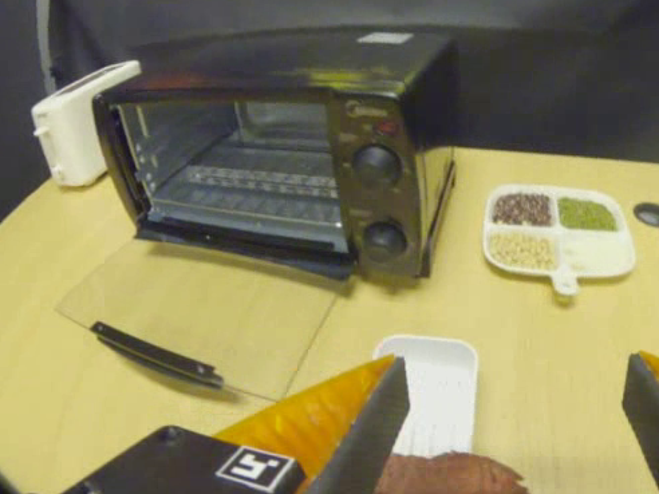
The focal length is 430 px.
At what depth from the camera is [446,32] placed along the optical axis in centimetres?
55.9

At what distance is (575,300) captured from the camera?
0.339m

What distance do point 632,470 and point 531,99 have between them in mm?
596

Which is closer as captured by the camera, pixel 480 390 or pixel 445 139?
pixel 480 390

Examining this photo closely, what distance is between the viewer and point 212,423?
0.301 meters

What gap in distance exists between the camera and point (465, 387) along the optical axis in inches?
11.19

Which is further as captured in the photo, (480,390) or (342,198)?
(342,198)

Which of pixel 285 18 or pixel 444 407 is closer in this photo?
pixel 444 407

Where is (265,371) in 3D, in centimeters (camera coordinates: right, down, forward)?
(-6.1, 11.4, 34.1)

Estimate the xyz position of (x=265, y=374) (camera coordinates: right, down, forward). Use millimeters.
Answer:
(-61, 116, 338)

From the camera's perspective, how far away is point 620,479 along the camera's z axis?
0.636ft

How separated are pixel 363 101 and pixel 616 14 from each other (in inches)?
18.91

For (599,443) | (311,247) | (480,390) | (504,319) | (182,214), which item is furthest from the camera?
(182,214)

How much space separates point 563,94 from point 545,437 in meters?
0.565

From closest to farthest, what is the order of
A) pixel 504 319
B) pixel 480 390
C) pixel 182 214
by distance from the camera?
pixel 480 390 < pixel 504 319 < pixel 182 214

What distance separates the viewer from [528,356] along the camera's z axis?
0.998ft

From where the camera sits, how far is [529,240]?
394mm

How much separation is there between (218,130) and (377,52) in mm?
286

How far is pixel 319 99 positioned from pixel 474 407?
27.2 centimetres

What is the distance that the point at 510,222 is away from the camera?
1.389 feet

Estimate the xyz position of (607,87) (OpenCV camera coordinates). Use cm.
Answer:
(40.5, -28.1, 51.0)

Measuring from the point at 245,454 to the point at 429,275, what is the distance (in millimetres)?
326

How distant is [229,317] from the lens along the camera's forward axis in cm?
39.9
